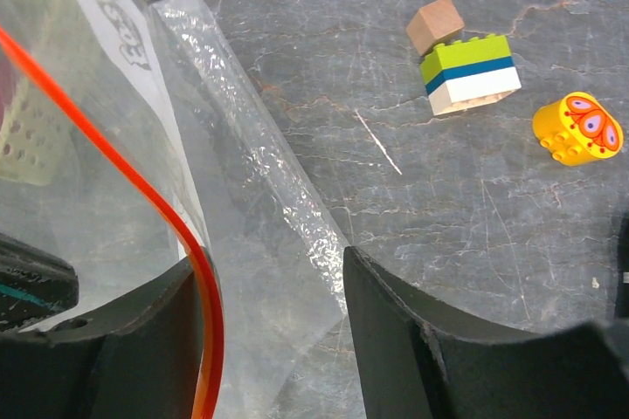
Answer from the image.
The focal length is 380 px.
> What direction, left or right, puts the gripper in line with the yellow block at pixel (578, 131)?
right
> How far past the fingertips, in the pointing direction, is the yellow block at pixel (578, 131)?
approximately 6.6 in
